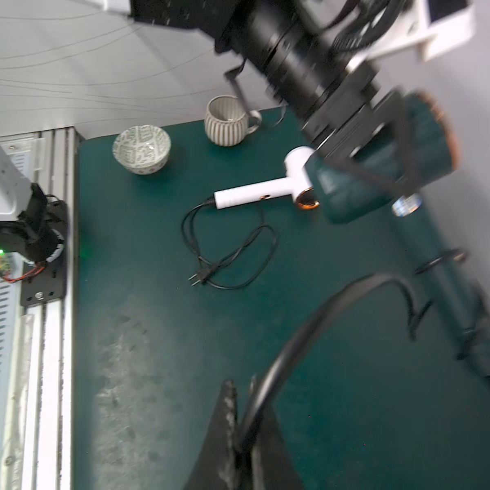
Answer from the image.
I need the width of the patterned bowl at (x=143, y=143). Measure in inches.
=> 5 inches.
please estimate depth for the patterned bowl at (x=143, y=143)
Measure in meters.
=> 0.63 meters.
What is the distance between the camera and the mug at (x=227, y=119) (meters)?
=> 0.67 meters.
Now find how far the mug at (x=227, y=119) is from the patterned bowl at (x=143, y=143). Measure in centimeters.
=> 21 centimeters.
